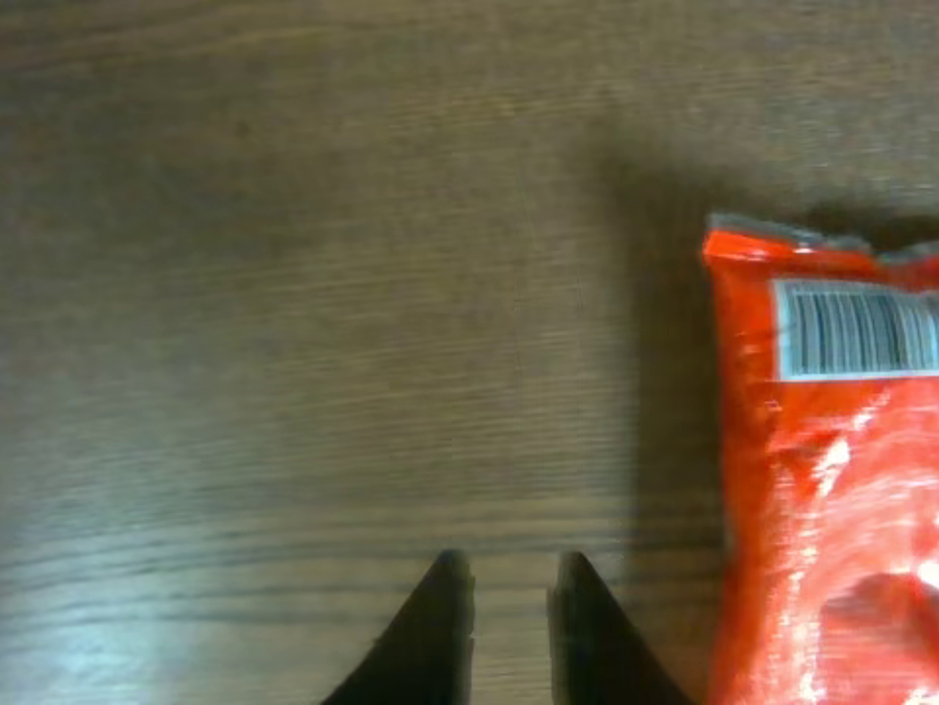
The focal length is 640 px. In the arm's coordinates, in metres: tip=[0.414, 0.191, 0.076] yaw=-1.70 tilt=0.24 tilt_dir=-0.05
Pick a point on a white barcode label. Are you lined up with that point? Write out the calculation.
White barcode label: at (863, 331)
Where the gripper would land: (515, 421)
Offset right in the picture ≈ 0.068 m
Offset up in the picture ≈ 0.033 m
Picture right, in the arm's axes = (cos(yaw), sin(yaw)) = (cos(-1.70), sin(-1.70)) = (-0.129, -0.992)
Picture up, in the arm's axes = (-sin(yaw), cos(yaw)) = (0.992, -0.129)
Move = offset right × picture right + offset up × picture up = 0.068 × (-0.129, -0.992) + 0.033 × (0.992, -0.129) = (0.024, -0.072) m
Target = tip + move = (0.414, 0.191) + (0.024, -0.072) = (0.438, 0.119) m
Length of the move = √(0.024² + (-0.072)²) = 0.076 m
Lined up (within 0.02 m)? 0.076 ≥ 0.02, so no
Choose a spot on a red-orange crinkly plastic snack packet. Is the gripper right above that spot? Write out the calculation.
Red-orange crinkly plastic snack packet: at (916, 361)
Where the gripper would land: (515, 421)
Offset right in the picture ≈ 0.078 m
Offset up in the picture ≈ 0.027 m
Picture right, in the arm's axes = (cos(yaw), sin(yaw)) = (cos(-1.70), sin(-1.70)) = (-0.129, -0.992)
Picture up, in the arm's axes = (-sin(yaw), cos(yaw)) = (0.992, -0.129)
Move = offset right × picture right + offset up × picture up = 0.078 × (-0.129, -0.992) + 0.027 × (0.992, -0.129) = (0.017, -0.081) m
Target = tip + move = (0.414, 0.191) + (0.017, -0.081) = (0.431, 0.110) m
Length of the move = √(0.017² + (-0.081)²) = 0.083 m
Lined up (within 0.02 m)? 0.083 ≥ 0.02, so no
